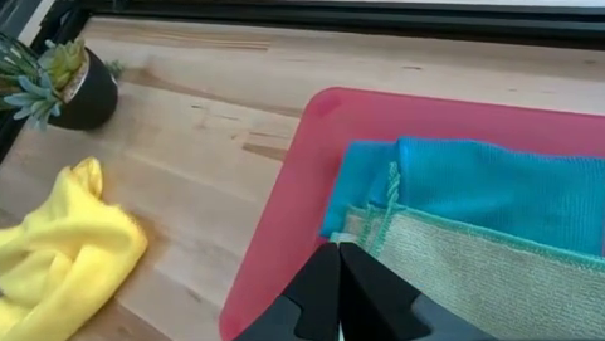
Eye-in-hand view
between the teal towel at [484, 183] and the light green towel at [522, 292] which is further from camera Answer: Farther: the teal towel
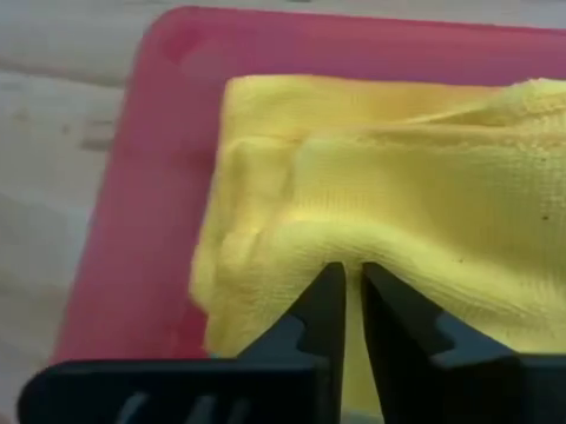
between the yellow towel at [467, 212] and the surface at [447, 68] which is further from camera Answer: Farther: the surface at [447, 68]
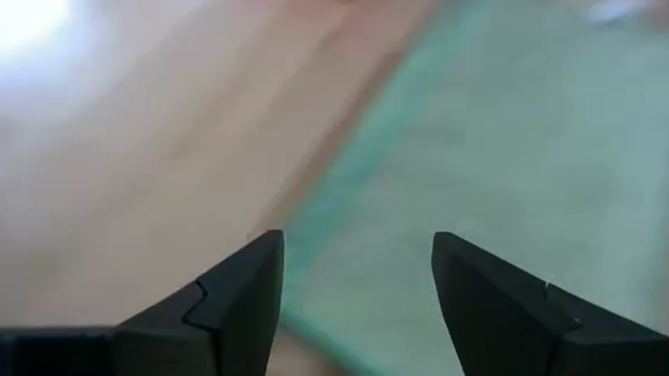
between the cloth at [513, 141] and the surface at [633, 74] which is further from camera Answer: Farther: the surface at [633, 74]
